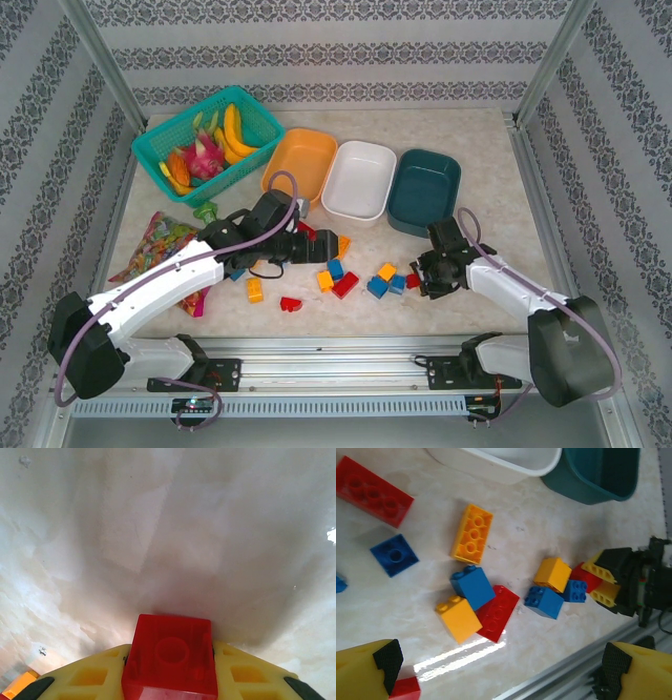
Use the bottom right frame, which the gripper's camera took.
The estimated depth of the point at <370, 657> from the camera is 7.4 cm.
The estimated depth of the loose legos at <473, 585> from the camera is 22.5 cm.
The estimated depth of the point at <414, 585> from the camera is 22.5 cm.
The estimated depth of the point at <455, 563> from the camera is 24.8 cm.
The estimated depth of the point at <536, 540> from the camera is 30.7 cm.
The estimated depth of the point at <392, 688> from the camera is 8.9 cm.
